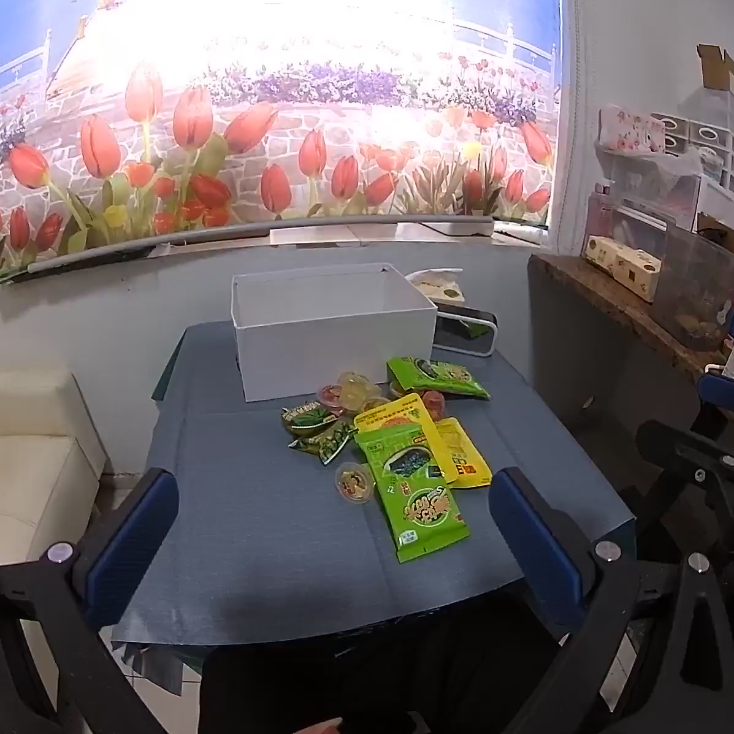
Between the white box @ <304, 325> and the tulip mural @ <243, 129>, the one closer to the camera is the white box.
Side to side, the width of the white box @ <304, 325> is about 11 inches.
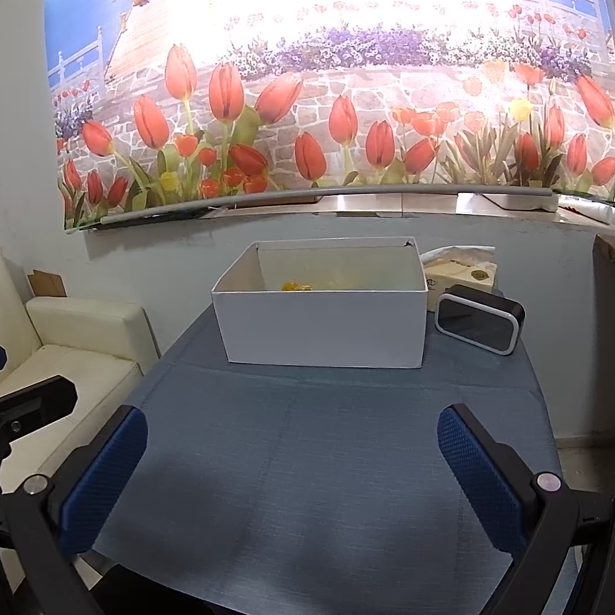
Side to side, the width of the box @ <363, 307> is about 11 inches.
